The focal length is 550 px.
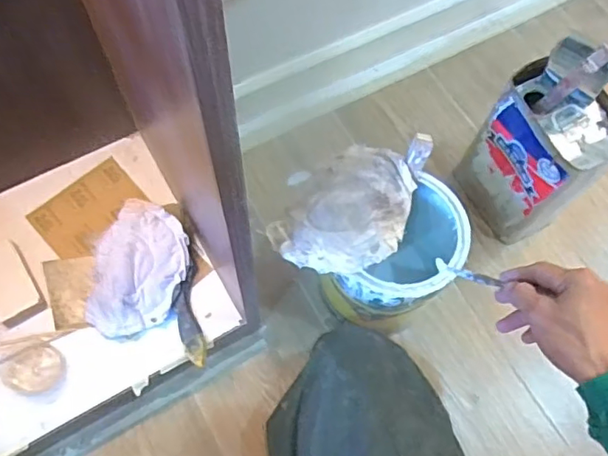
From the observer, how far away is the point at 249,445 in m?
0.735

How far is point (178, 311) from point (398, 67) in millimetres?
566

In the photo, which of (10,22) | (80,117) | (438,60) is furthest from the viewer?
(438,60)

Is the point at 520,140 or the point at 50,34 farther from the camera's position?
the point at 520,140

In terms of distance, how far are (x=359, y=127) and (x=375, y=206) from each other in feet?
1.157

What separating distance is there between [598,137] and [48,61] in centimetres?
67.5

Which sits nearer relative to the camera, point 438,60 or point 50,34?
point 50,34

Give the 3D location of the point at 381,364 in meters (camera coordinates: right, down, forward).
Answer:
(0.081, 0.142, 0.576)

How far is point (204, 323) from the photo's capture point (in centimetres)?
72.2

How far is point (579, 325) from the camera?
16.60 inches

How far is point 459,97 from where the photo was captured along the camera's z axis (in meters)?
0.966

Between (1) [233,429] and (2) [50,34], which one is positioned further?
(1) [233,429]

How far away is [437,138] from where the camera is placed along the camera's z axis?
0.940 meters

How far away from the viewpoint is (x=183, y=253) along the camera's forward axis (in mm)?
723

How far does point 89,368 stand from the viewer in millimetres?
694

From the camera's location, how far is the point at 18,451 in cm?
65.1

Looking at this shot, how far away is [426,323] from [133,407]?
16.52 inches

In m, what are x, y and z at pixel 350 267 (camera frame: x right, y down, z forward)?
(0.053, 0.044, 0.616)

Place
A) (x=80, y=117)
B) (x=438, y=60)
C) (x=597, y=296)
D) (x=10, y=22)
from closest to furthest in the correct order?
(x=597, y=296) < (x=10, y=22) < (x=80, y=117) < (x=438, y=60)

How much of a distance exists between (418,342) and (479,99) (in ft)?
1.472

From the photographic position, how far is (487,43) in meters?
1.007

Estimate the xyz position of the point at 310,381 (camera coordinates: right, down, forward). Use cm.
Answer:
(0.7, 16.8, 60.5)

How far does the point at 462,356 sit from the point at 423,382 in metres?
0.245
